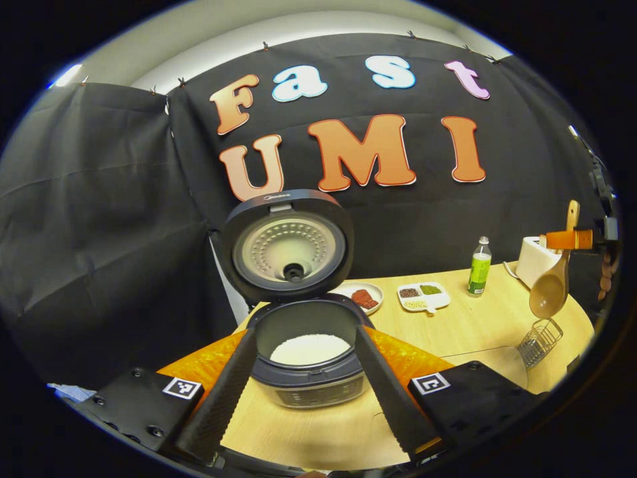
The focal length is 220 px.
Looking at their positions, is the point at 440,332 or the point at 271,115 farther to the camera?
the point at 271,115

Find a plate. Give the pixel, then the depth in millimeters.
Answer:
[377, 294], 676 millimeters

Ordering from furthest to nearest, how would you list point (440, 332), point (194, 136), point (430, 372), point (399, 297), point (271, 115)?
point (194, 136) → point (271, 115) → point (399, 297) → point (440, 332) → point (430, 372)

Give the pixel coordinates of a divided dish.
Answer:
[423, 295]

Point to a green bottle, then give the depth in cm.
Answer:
(479, 267), 50.3 cm

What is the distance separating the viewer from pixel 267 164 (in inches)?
31.76

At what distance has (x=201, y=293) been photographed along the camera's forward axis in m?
0.936

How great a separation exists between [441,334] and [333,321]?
292 mm

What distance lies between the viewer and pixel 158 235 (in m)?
0.706

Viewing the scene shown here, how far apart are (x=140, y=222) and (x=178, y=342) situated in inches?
24.48

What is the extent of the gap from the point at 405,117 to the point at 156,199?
3.537ft

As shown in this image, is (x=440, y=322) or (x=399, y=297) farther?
(x=399, y=297)

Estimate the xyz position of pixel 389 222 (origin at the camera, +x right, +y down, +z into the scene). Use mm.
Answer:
(260, -70, 740)

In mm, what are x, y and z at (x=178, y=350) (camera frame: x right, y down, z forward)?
(-617, 577, 675)

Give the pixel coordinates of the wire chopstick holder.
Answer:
[539, 340]

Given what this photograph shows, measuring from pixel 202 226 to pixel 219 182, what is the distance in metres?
0.284

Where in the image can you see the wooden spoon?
[551,289]

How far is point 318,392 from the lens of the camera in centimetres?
23.4

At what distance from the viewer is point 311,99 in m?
0.670

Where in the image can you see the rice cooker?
(308, 361)

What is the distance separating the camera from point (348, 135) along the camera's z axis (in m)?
0.682

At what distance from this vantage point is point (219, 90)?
0.725m

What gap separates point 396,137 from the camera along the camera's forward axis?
639mm
